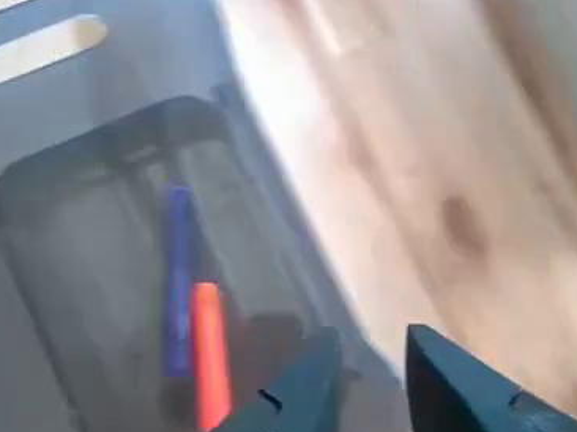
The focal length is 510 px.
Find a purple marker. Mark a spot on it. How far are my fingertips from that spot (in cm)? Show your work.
Where the fingertips would meet: at (379, 345), depth ≈ 10.9 cm
Purple marker: at (182, 199), depth ≈ 24.3 cm
Ahead = object depth − fingertip depth = 24.3 − 10.9 = 13.4 cm
Right of the fingertips ≈ -8.1 cm
Down from the fingertips ≈ -4.6 cm
Total distance = √(ahead² + right² + down²) = √(13.4² + (-8.1)² + (-4.6)²) = 16.3 cm
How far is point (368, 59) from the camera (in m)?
0.27
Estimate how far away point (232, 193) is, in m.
0.25
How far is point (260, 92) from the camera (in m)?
0.26
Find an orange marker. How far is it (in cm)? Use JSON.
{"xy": [205, 303], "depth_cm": 22.9}
